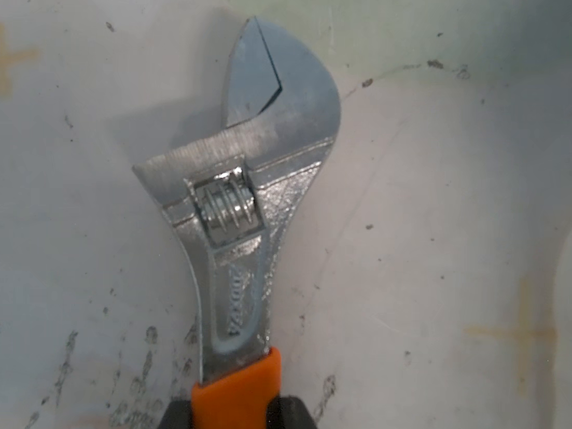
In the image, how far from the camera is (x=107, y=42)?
10.6 cm

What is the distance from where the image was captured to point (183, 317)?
107mm

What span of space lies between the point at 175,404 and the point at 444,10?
132 millimetres

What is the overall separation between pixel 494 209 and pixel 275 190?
0.067m

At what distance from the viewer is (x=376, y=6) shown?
4.45 inches

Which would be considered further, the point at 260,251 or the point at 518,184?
the point at 518,184

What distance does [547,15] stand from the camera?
11.7 centimetres

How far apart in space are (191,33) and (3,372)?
0.120m

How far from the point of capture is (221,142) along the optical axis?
9.5 cm

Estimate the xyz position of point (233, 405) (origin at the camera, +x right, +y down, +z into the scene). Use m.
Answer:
(-0.014, 0.045, 0.087)

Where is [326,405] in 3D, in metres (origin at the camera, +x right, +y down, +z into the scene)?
(0.011, 0.054, 0.110)

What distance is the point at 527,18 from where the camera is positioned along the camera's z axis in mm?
116

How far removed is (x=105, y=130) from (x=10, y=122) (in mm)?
33

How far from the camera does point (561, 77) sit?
0.117m

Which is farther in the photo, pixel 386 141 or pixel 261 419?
pixel 386 141

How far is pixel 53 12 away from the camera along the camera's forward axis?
10.5 centimetres
